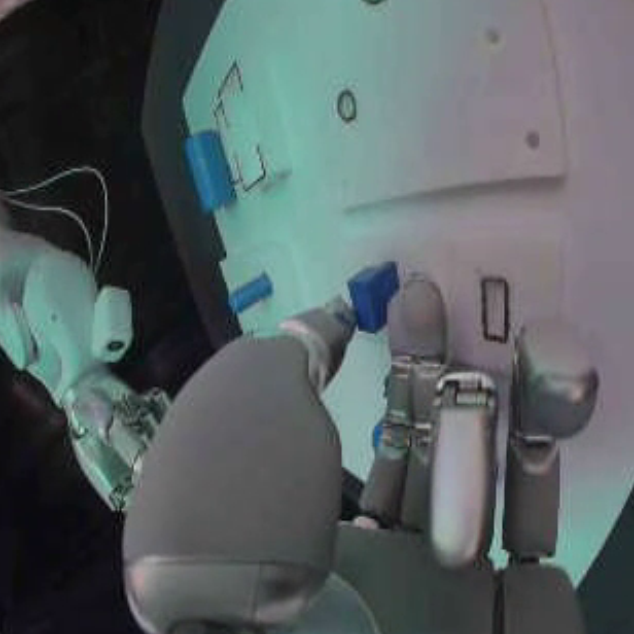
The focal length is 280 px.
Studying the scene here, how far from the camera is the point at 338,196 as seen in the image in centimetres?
14.8

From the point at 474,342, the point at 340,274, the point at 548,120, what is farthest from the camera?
the point at 340,274

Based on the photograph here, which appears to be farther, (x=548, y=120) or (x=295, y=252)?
(x=295, y=252)

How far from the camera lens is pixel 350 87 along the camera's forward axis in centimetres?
11.6

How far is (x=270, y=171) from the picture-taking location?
17.1 cm

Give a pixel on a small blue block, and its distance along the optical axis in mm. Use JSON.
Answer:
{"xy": [373, 297], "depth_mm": 121}

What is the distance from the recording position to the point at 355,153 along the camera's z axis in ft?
0.42

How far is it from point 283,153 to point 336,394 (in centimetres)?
15.9

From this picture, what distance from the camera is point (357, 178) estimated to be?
0.13 meters

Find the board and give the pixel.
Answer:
(546, 77)

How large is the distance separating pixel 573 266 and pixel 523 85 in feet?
0.17

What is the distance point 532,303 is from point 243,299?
0.19 m

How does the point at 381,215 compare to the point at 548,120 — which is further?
the point at 381,215

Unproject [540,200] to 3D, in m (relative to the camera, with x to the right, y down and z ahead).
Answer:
(0.076, -0.036, 0.076)

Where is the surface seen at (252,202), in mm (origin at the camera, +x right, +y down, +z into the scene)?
(-55, -78, 230)

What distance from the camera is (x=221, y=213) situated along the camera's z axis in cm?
29.3

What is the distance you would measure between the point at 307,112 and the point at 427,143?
7.7 centimetres

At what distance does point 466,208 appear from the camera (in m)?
0.10

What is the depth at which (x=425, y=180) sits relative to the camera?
0.10 metres
